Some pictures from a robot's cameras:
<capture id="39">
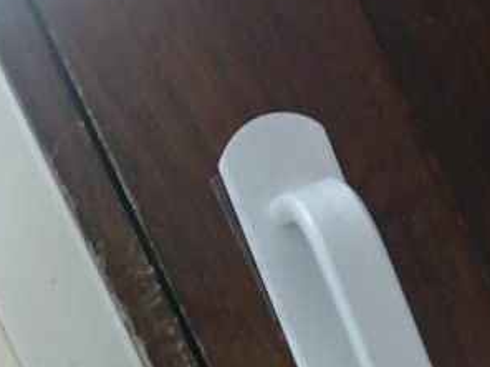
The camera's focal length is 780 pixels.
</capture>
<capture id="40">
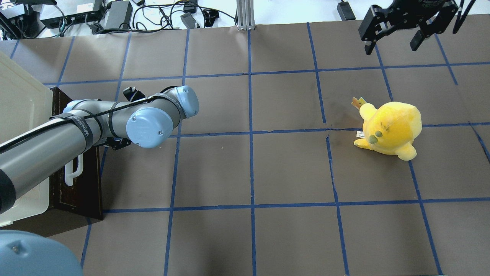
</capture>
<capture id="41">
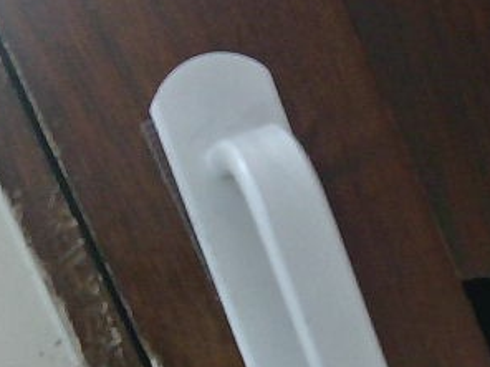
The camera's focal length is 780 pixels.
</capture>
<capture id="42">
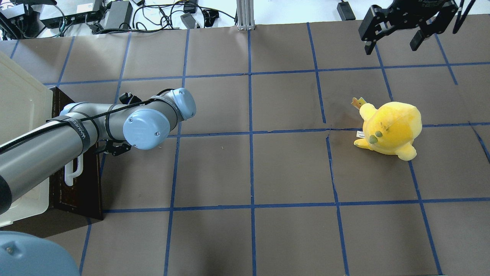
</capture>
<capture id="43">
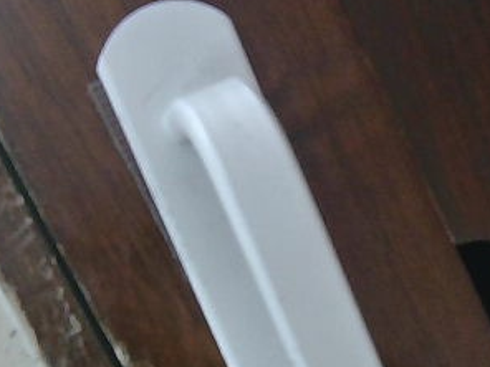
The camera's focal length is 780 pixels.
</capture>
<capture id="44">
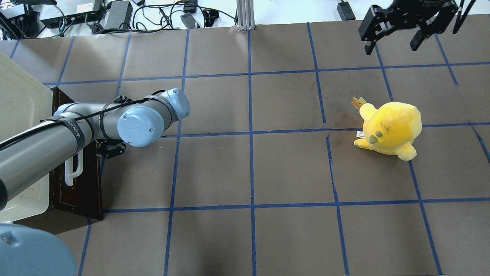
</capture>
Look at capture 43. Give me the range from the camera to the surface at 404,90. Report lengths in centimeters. 18.3
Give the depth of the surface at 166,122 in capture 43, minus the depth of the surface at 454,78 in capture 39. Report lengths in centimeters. -6.3
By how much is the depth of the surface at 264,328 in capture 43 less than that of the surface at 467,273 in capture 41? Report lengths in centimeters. 4.9
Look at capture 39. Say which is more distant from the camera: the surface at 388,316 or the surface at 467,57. surface at 467,57
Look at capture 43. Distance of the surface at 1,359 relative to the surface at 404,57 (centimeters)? 11.4
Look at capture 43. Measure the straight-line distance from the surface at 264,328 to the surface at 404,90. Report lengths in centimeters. 6.8
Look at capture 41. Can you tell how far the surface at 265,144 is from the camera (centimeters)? 16.1
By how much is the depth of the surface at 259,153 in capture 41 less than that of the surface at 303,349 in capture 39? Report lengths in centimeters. 2.9
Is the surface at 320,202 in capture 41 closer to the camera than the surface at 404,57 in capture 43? yes
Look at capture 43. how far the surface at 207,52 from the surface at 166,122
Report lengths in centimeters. 1.8
